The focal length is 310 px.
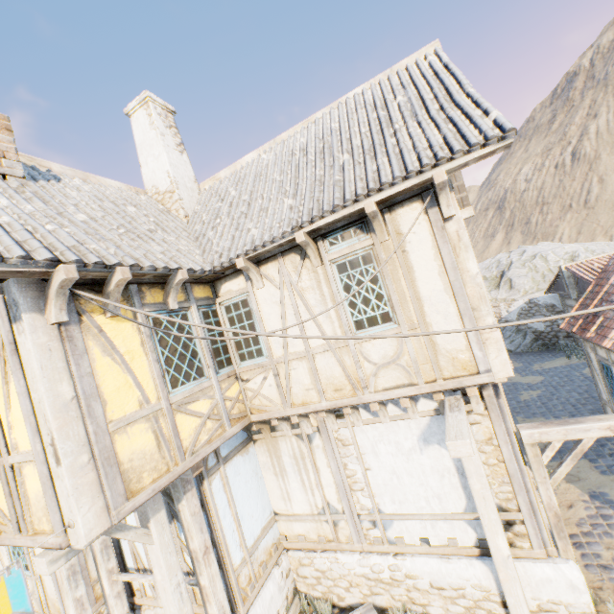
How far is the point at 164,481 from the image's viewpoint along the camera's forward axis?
4.14 m

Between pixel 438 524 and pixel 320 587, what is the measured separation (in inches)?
113

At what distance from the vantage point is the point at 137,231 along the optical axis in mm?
5402

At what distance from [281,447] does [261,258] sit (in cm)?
399

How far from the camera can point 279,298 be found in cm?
558

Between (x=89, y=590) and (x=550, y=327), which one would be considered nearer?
(x=89, y=590)

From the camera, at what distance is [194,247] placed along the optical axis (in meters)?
6.24

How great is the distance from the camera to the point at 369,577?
575 cm

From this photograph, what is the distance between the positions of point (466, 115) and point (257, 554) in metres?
8.37

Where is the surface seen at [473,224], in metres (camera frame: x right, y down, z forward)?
(37.75, -18.60, 69.62)

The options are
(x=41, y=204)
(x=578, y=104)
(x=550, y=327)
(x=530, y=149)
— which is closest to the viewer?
(x=41, y=204)

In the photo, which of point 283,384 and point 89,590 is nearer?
point 283,384

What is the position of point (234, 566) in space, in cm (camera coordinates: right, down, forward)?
(-129, 463, 548)

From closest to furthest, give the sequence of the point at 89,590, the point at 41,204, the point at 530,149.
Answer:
the point at 41,204 < the point at 89,590 < the point at 530,149

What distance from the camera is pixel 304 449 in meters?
6.31

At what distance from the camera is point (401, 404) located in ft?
16.4

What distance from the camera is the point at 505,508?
4.94 meters

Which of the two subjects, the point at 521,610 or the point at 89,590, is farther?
the point at 89,590

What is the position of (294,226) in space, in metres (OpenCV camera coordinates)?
(-0.21, -1.27, 4.87)

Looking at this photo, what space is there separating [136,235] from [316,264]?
3.16m

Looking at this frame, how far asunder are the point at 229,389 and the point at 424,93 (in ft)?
20.5

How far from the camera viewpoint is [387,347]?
489cm

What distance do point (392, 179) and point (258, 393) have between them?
4.37 m
